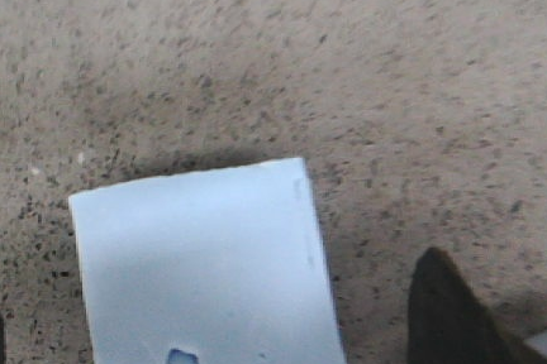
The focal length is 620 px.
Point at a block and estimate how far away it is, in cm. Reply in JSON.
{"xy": [210, 307], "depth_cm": 14.7}
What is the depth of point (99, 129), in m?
0.213
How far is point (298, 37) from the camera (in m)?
0.225
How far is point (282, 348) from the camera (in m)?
0.147
